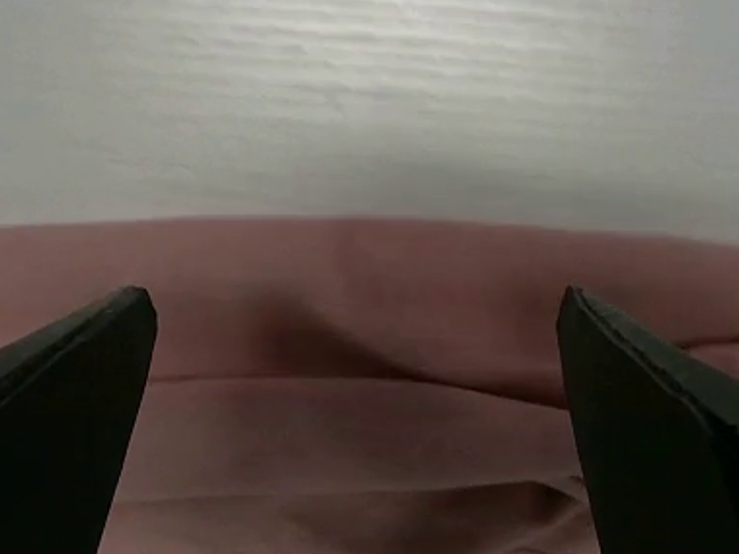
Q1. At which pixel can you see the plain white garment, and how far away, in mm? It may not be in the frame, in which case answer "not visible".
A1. not visible

Q2. Which of the spot at pixel [716, 549] and the spot at pixel [258, 334] is the camera farther from?
A2. The spot at pixel [258, 334].

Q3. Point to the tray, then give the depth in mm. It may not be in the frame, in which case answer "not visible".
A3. not visible

Q4. Please report the distance between the lens and the cloth near [406, 389]. It may not be in the frame, in which case answer "not visible".
A4. 200 mm.

Q5. depth of the spot at pixel [14, 424]
A5. 97 mm.

